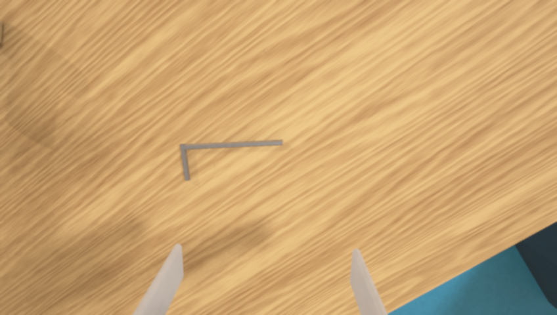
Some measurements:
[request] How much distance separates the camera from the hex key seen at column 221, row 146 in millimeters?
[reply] 223 mm.
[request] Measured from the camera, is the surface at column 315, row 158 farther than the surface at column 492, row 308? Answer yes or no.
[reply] No.
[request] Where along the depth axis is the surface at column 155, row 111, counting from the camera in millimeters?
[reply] 221 mm.
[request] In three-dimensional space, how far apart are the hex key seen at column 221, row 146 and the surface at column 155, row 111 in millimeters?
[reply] 53 mm.
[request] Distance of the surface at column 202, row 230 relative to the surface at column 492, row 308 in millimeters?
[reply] 1319 mm.
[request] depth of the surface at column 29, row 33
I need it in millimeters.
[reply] 209 mm.
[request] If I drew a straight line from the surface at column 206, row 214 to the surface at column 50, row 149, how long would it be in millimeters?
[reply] 124 mm.
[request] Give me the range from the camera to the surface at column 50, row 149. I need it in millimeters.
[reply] 230 mm.
